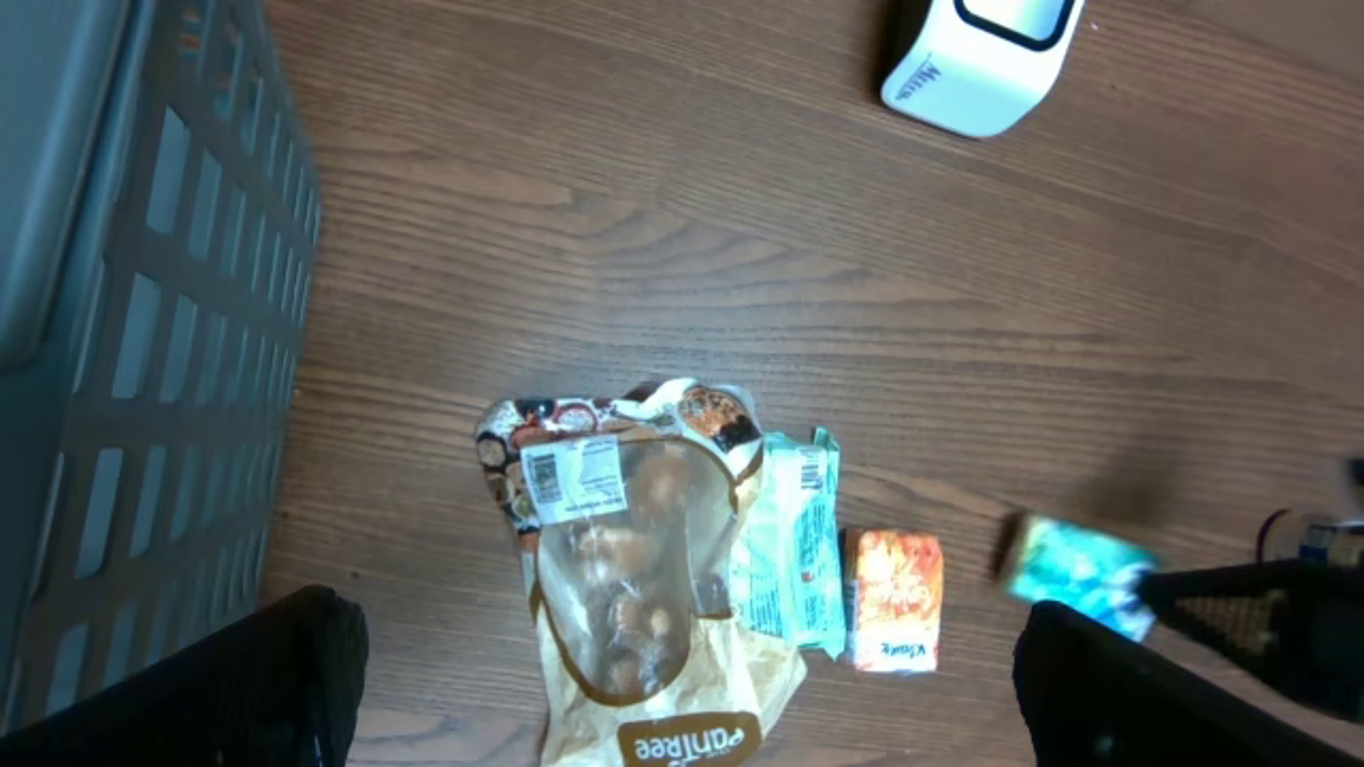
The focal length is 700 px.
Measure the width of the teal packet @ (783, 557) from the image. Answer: Maybe 2.2 inches.
